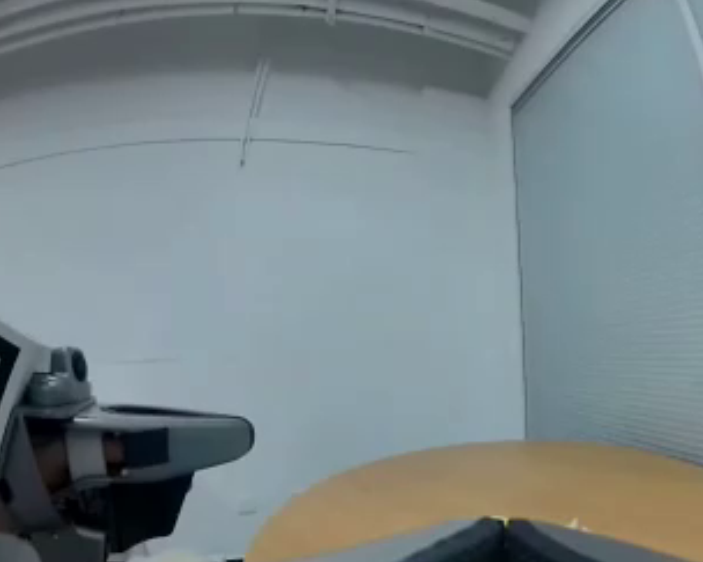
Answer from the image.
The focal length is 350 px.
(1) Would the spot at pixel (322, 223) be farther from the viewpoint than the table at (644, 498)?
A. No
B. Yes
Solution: B
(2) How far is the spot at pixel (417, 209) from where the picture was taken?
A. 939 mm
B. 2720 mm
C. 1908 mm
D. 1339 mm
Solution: C
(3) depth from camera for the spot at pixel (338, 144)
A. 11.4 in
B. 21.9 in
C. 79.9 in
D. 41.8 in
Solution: C
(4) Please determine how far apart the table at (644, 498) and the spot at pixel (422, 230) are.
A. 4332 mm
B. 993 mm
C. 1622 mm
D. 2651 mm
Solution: C
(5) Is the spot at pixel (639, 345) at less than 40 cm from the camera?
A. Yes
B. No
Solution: B
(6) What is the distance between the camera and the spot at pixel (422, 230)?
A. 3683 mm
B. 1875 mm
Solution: B
